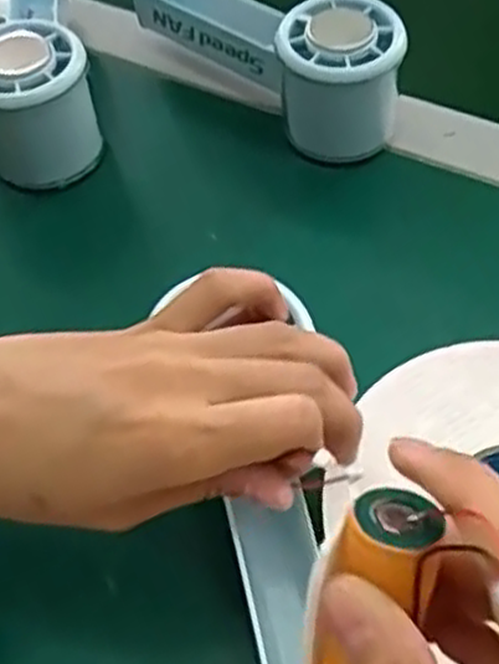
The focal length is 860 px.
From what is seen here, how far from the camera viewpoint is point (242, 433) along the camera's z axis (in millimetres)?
232

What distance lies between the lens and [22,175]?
414 millimetres

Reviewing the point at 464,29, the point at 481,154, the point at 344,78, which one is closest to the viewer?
the point at 344,78

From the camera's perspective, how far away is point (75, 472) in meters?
0.232

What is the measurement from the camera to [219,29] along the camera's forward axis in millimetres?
412

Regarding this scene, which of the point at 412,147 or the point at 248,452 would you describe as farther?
the point at 412,147

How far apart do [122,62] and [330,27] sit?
13.6 centimetres

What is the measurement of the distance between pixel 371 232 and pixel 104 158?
13.6 centimetres

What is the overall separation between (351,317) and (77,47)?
17.7 centimetres

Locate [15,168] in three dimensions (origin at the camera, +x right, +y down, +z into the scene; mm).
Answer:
(-111, -78, 410)

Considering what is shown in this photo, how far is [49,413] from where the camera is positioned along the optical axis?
0.232 metres

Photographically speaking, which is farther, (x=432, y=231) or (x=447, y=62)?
(x=447, y=62)

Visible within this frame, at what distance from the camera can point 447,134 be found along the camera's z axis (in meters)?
0.416

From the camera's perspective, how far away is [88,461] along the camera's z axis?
0.231 metres

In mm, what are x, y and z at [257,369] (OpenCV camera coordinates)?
(2, 11, 247)

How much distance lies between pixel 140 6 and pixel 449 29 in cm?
86.6

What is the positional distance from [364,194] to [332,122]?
0.132 ft

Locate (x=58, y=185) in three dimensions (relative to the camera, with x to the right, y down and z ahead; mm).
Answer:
(-93, -72, 421)

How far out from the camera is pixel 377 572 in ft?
0.604

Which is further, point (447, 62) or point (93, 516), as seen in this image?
point (447, 62)

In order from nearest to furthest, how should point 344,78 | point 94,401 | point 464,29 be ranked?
point 94,401 < point 344,78 < point 464,29

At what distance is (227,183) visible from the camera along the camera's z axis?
442 millimetres

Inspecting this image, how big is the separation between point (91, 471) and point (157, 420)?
0.076 ft
